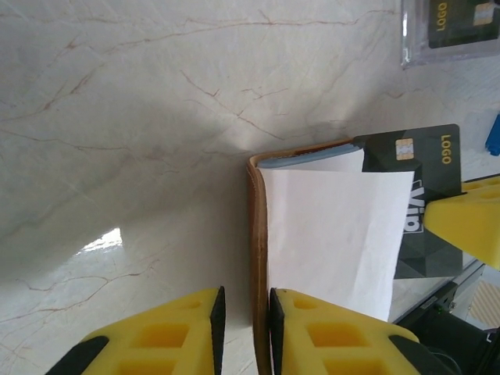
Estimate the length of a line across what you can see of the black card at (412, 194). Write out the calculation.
True size ≈ 8.5 cm
Edges: (405, 130), (423, 276)
Size in the image = sqrt((423 - 405)^2 + (276 - 130)^2) = 147 px
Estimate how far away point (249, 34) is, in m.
0.121
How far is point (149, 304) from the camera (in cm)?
12.8
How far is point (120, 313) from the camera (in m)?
0.121
